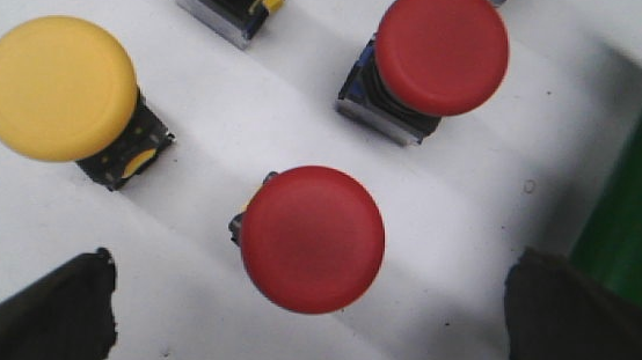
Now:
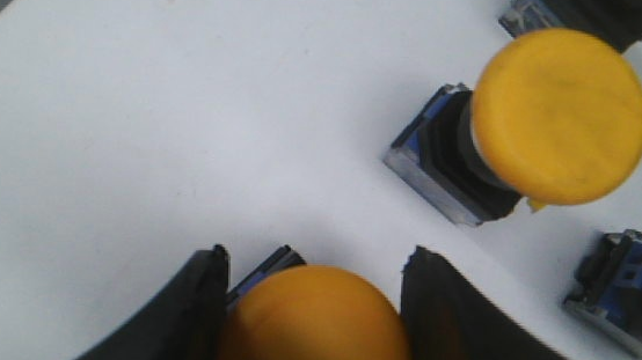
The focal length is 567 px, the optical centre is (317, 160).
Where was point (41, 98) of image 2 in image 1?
out of view
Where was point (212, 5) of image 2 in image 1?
out of view
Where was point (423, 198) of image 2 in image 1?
[214, 32]
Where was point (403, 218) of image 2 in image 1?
[198, 49]
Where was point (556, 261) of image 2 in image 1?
[330, 73]
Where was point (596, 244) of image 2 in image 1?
[363, 58]
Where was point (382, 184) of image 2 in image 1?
[178, 23]
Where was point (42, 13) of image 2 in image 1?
out of view
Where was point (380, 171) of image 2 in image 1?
[176, 12]
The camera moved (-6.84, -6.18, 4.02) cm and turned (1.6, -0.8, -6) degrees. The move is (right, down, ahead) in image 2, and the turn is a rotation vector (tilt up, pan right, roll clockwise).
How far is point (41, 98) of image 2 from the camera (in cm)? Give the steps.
In image 1: out of view, so can't triangulate
Depth ~ 18.0 cm
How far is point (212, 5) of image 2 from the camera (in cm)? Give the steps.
In image 1: out of view, so can't triangulate
Depth ~ 19.2 cm
